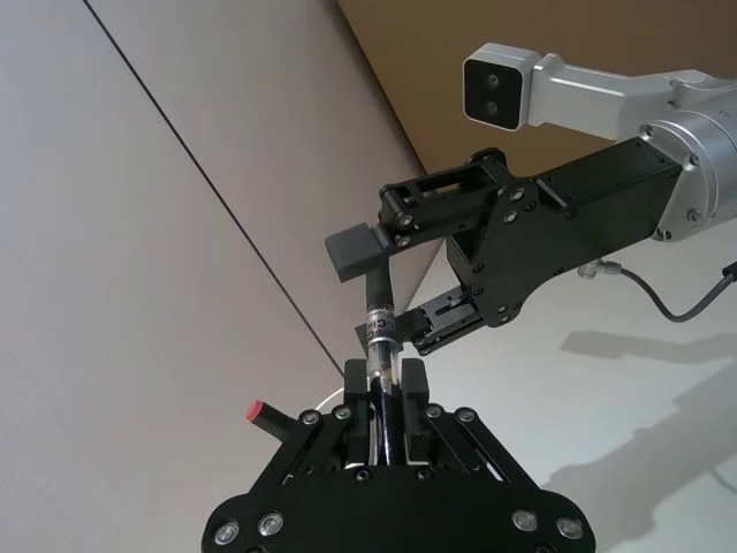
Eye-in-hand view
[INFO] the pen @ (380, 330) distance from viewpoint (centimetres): 17
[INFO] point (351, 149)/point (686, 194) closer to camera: point (686, 194)
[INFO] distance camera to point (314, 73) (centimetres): 65
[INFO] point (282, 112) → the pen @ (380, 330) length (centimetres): 48
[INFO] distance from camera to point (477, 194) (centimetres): 16
